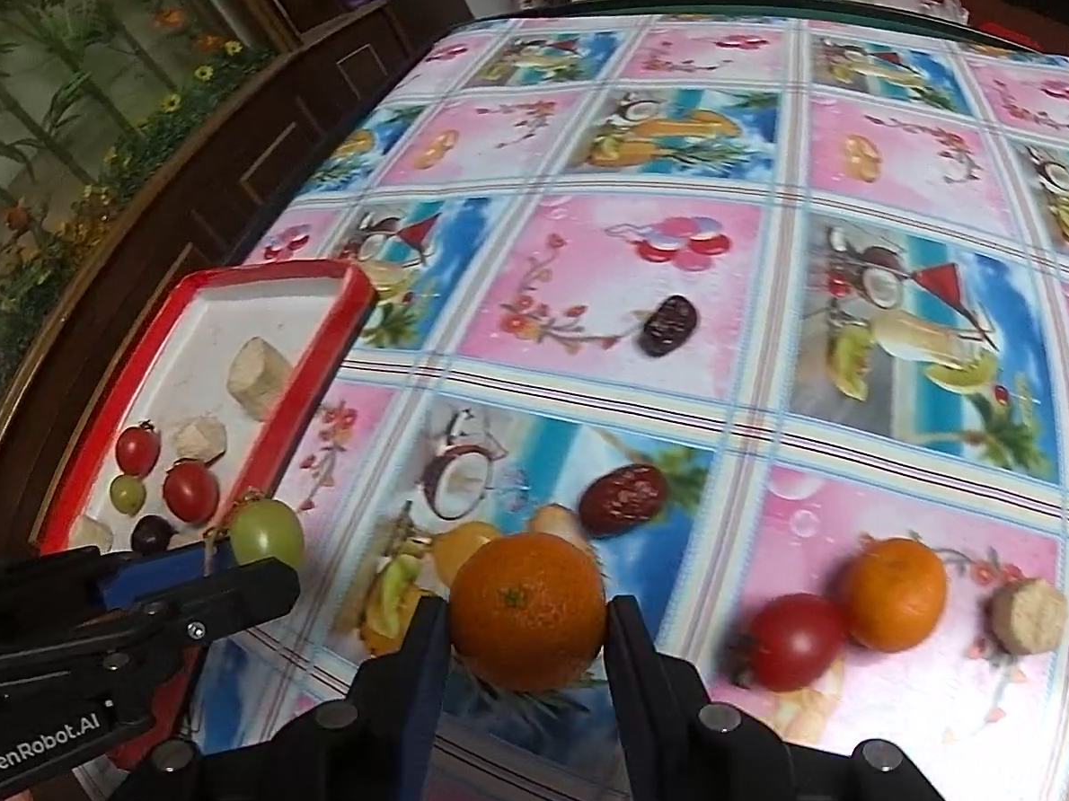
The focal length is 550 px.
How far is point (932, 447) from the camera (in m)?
0.16
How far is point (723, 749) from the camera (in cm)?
6.7
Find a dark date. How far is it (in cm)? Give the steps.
Location: (626, 497)
Edges: (579, 517), (666, 480)
Size in pixels = √((666 - 579)² + (517 - 480)²) = 95 px
Actual size ≈ 3.2 cm
Depth = focal length · actual size / size in pixels = 550 · 3.2 / 95 = 18.5 cm
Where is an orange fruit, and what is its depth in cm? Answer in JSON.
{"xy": [526, 602], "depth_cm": 11.2}
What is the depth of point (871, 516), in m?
0.16
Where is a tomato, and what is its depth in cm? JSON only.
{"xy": [800, 630], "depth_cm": 13.4}
